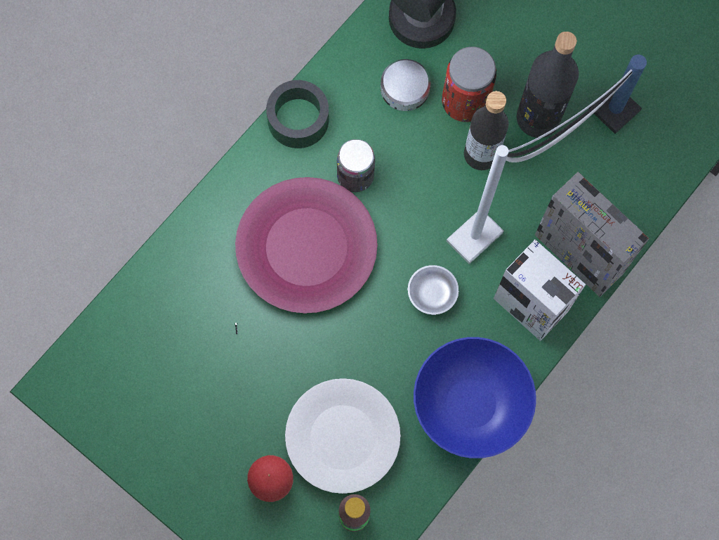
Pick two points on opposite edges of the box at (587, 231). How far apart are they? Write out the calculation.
Real size ≈ 15.8 cm
Edges: (552, 198), (626, 269)
Apparent size = √((626 - 552)² + (269 - 198)²) = 103 px
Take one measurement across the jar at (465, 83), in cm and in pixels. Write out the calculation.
Real size ≈ 7.8 cm
Edges: (445, 79), (492, 89)
Apparent size = √((492 - 445)² + (89 - 79)²) = 48 px
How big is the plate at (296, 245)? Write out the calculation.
Real size ≈ 23.4 cm
Edges: (235, 245), (376, 245)
Apparent size = 376 - 235 = 141 px
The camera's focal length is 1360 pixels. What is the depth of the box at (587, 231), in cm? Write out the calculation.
Distance = focal length × real size / apparent size = 1360 × 15.8 / 103 = 208.6 cm
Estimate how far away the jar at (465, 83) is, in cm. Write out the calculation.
Distance = focal length × real size / apparent size = 1360 × 7.8 / 48 = 221.0 cm
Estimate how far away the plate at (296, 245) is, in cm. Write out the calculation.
Distance = focal length × real size / apparent size = 1360 × 23.4 / 141 = 225.7 cm
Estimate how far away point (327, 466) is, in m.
2.165
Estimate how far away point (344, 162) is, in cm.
220.9
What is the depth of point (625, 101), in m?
2.281
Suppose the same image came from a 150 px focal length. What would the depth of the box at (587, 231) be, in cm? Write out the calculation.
Distance = focal length × real size / apparent size = 150 × 15.8 / 103 = 23.0 cm
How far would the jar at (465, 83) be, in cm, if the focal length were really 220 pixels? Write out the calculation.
Distance = focal length × real size / apparent size = 220 × 7.8 / 48 = 35.8 cm
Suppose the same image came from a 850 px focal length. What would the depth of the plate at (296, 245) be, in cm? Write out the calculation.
Distance = focal length × real size / apparent size = 850 × 23.4 / 141 = 141.1 cm
